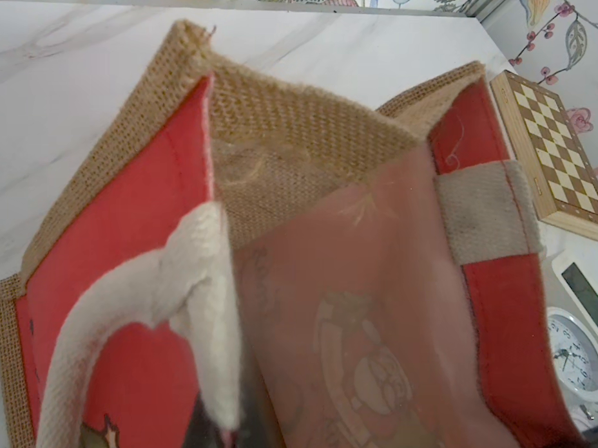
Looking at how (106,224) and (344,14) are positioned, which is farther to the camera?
(344,14)

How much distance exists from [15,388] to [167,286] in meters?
0.220

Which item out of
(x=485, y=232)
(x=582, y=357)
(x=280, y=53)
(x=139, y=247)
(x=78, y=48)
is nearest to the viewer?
(x=139, y=247)

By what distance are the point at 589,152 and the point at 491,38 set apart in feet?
0.846

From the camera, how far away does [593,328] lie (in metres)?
0.591

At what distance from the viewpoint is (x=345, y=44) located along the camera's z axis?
1.935 ft

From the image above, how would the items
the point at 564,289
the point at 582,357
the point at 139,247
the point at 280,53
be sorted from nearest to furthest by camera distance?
1. the point at 139,247
2. the point at 280,53
3. the point at 582,357
4. the point at 564,289

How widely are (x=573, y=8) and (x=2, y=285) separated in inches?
36.03

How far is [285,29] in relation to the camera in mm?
532

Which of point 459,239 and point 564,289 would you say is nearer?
point 459,239

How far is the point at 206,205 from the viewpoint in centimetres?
8.9

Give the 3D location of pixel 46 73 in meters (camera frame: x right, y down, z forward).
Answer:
(-0.221, -0.123, 0.336)

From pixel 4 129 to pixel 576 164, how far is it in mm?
737

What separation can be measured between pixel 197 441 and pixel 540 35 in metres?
0.936

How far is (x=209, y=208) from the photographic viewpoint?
0.089 m

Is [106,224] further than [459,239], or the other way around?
[459,239]

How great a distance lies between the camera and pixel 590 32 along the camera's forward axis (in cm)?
77.4

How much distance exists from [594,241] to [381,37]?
1.320 ft

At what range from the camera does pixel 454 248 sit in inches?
8.54

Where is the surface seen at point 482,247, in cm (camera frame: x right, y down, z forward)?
(7.8, 0.8, 21.0)

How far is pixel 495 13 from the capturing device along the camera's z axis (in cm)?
86.2

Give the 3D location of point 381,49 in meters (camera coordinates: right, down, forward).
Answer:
(0.115, -0.239, 0.629)

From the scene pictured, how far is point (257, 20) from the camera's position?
0.512 metres
